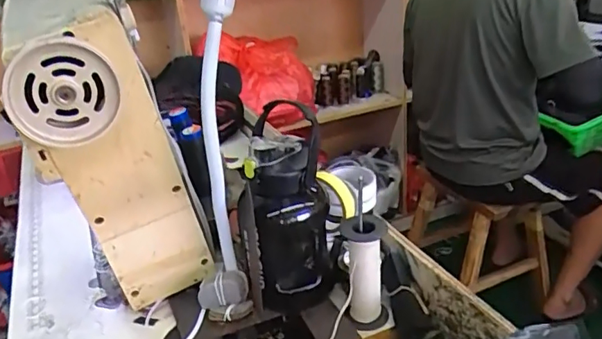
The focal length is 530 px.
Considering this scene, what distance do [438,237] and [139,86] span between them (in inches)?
66.12

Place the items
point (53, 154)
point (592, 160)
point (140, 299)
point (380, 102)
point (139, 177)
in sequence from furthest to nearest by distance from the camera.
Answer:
point (380, 102)
point (592, 160)
point (140, 299)
point (139, 177)
point (53, 154)

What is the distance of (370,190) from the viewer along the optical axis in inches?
32.33

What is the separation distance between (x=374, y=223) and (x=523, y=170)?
3.075ft

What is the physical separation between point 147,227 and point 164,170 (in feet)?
0.281

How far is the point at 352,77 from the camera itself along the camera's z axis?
214.3cm

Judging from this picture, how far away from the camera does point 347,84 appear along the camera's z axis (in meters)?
2.175

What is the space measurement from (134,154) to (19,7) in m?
0.372

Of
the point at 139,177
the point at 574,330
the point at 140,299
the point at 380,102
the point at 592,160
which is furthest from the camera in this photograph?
the point at 380,102

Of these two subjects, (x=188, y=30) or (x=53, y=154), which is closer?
(x=53, y=154)

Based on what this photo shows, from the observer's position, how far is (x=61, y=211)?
3.443ft

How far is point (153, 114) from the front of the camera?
2.104 ft

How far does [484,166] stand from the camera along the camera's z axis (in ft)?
4.855

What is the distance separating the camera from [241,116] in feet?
4.545

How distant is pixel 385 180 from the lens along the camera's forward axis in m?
2.174

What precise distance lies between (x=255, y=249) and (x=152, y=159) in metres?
0.175

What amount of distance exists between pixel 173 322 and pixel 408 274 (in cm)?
33.8

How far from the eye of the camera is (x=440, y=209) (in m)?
2.356

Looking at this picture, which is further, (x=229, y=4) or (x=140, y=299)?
(x=140, y=299)

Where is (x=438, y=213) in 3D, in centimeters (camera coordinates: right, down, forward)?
(61.7, 19.6, 238.8)

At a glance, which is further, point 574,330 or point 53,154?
point 53,154

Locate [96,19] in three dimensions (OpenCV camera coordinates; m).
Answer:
(-0.228, -0.167, 0.590)

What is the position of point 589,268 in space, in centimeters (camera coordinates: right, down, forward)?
(94.5, 32.5, 175.0)
